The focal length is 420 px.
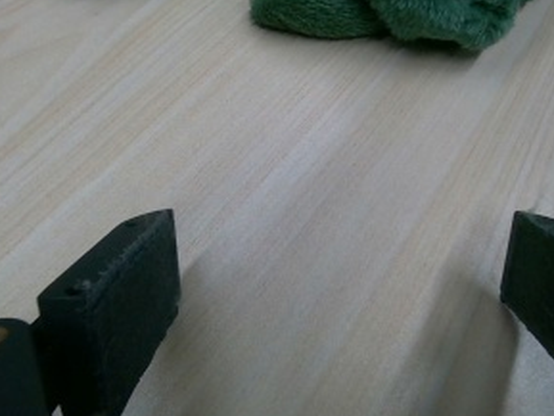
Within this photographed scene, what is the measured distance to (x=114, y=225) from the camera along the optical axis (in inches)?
4.56

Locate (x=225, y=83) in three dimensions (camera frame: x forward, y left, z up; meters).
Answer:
(0.137, 0.017, 0.041)

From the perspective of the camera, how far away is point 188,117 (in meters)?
0.132

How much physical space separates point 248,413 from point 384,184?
0.226ft

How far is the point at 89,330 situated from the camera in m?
0.059

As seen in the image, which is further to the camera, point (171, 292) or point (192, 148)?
point (192, 148)

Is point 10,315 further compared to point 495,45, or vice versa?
point 495,45

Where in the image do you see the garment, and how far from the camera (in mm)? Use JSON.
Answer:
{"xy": [397, 6], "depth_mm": 127}

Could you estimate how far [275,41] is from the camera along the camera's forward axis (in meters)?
0.146

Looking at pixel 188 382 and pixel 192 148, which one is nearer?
pixel 188 382

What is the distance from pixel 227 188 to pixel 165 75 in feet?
0.161

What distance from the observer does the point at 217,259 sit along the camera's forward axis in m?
0.110

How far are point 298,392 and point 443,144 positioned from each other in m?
0.082

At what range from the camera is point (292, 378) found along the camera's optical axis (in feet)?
0.315

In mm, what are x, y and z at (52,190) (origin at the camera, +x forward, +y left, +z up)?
(122, 63, 5)

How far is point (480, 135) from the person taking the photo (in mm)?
124

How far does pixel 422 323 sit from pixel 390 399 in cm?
2.0

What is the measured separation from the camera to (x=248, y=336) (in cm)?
10.1
